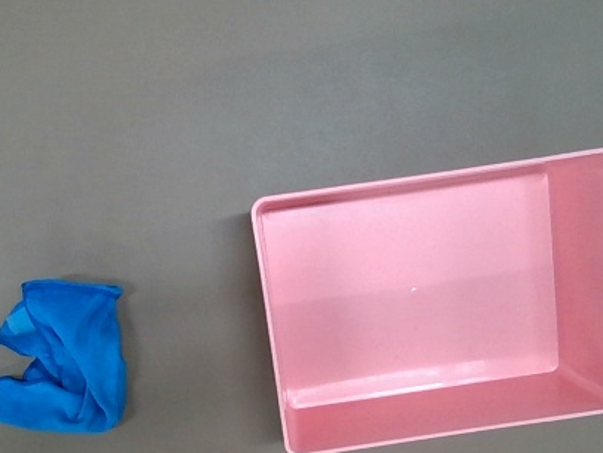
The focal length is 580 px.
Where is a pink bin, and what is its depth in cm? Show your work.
Pixel: (442, 303)
Endpoints: (433, 174), (469, 431)
Apparent span = √((469 - 433)² + (431 - 174)²) = 260 px
Real span ≈ 25.8 cm
Distance from the camera = focal length · real span / apparent span = 580 · 25.8 / 260 = 57.6 cm
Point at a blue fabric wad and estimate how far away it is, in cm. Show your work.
Pixel: (64, 325)
Endpoints: (39, 280), (39, 429)
Apparent span = 429 - 280 = 149 px
Real span ≈ 16.1 cm
Distance from the camera = focal length · real span / apparent span = 580 · 16.1 / 149 = 62.7 cm
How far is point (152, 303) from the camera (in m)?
0.616
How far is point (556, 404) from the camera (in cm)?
55.7
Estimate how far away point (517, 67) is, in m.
0.575
